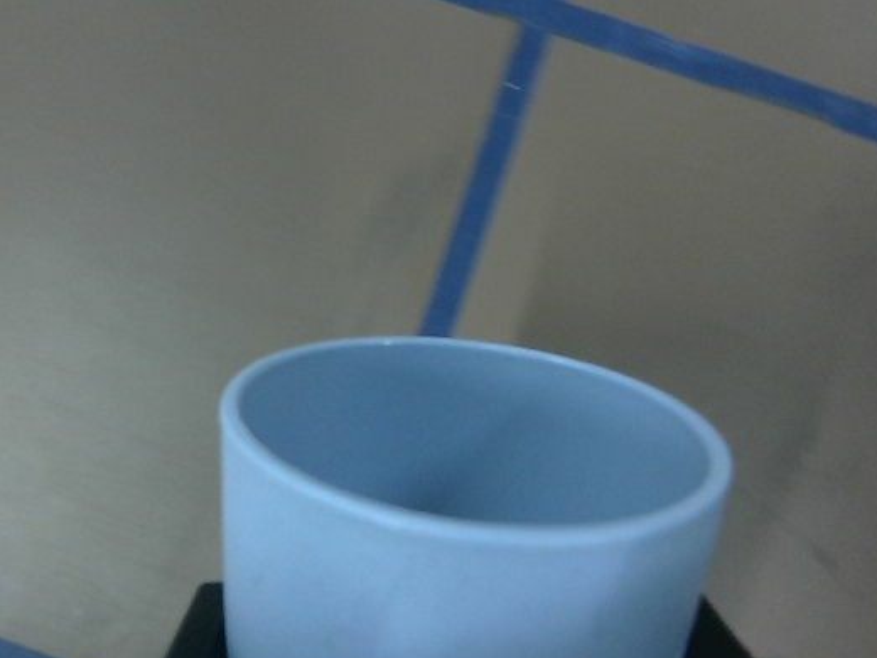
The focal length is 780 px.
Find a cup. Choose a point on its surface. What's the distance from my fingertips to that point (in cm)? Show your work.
Where the fingertips would meet: pixel (437, 607), depth ≈ 16.0 cm
Cup: pixel (471, 528), depth ≈ 10.0 cm
Forward = object depth − fingertip depth = 10.0 − 16.0 = -6.0 cm
Right of the fingertips ≈ 0.0 cm
Down from the fingertips ≈ -3.2 cm
Distance = √(forward² + right² + down²) = √((-6.0)² + 0.0² + (-3.2)²) = 6.8 cm
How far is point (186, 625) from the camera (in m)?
0.132
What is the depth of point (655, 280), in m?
0.232
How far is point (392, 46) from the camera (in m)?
0.232
